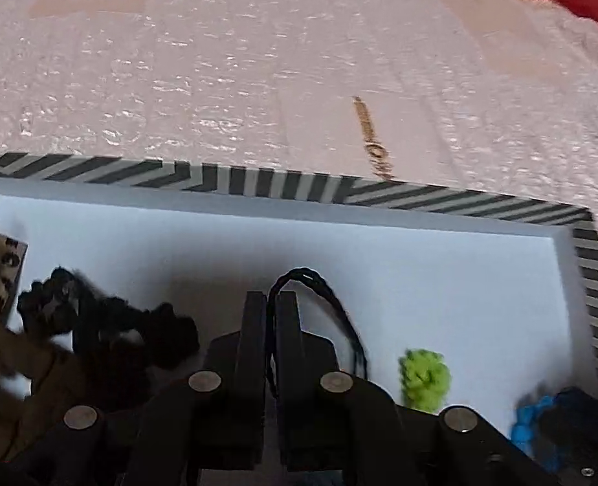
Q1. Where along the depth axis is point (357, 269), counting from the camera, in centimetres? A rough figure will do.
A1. 18 centimetres

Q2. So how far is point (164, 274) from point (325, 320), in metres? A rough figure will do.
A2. 0.07 metres

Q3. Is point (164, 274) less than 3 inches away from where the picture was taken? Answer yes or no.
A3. No

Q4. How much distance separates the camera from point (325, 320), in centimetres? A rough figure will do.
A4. 17 centimetres

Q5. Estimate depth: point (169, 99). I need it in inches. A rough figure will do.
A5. 8 inches

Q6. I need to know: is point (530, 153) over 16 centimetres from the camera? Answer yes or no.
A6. Yes

